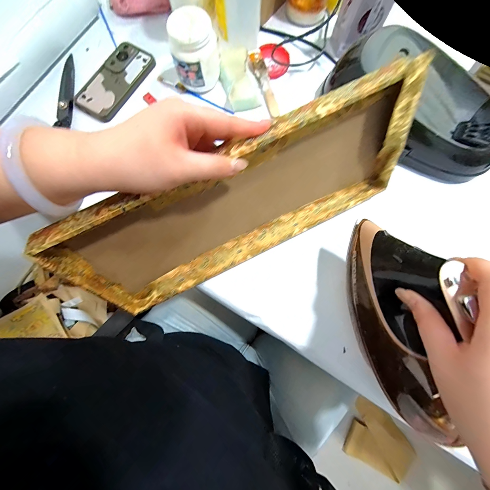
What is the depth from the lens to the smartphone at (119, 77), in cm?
42.9
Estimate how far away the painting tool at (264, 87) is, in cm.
41.9
